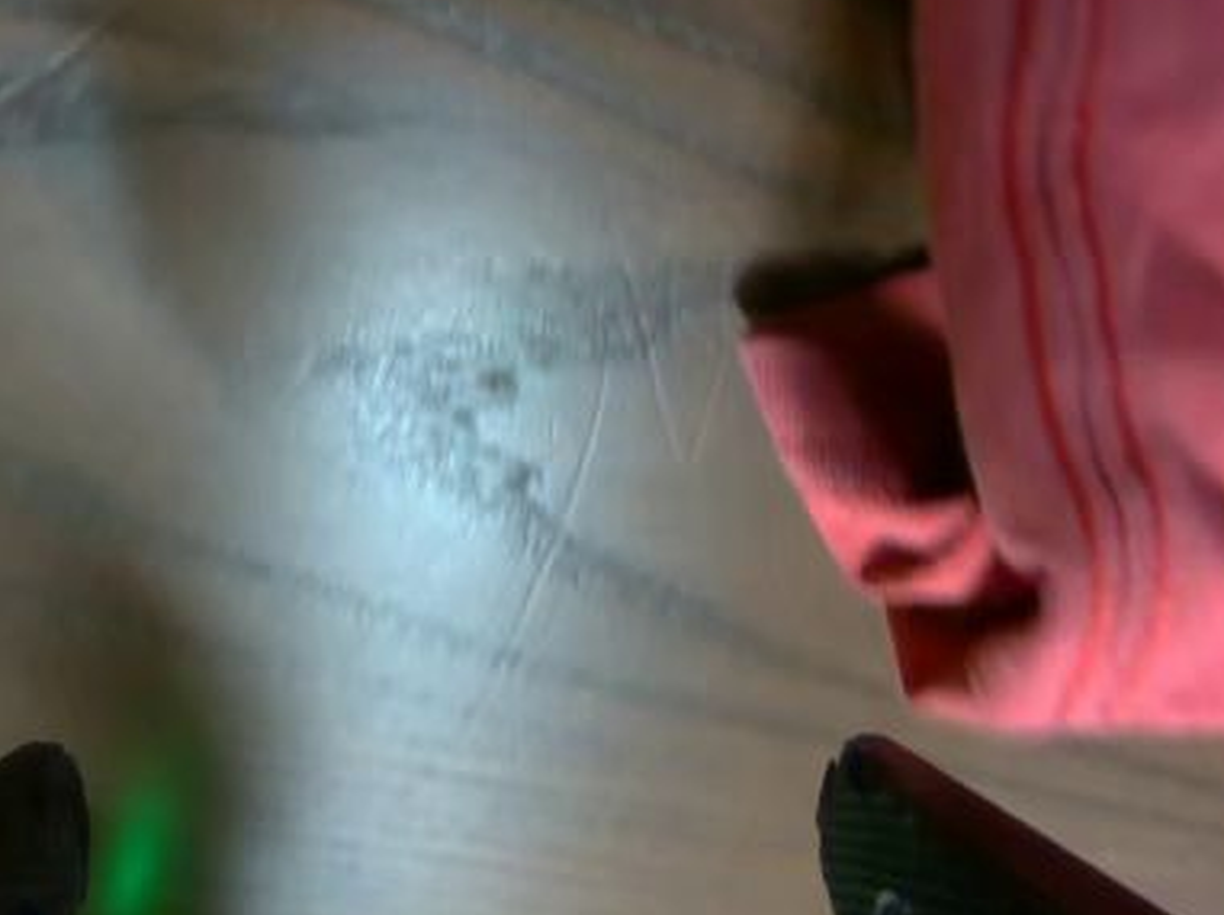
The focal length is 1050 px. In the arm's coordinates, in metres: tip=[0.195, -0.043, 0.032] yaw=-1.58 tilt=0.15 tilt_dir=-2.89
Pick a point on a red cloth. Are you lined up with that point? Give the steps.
Red cloth: pixel (1180, 563)
Going straight down, the gripper lands at: (438, 475)
Error right in the picture ~ 0.071 m
Error up in the picture ~ 0.016 m (measured in the arm's xy plane; from this camera angle, the point appears below the landing spot)
Picture right, in the arm's axes = (cos(yaw), sin(yaw)) = (cos(-1.58), sin(-1.58)) = (-0.009, -1.000)
Picture up, in the arm's axes = (-sin(yaw), cos(yaw)) = (1.000, -0.009)
Move = error right * picture right + error up * picture up = 0.071 * (-0.009, -1.000) + 0.016 * (1.000, -0.009) = (0.015, -0.071) m
New position = tip + move = (0.195, -0.043) + (0.015, -0.071) = (0.210, -0.114) m
Distance to move = sqrt(0.015**2 + (-0.071)**2) = 0.073 m
Lined up (within 0.02 m)? 0.073 >= 0.02, so no
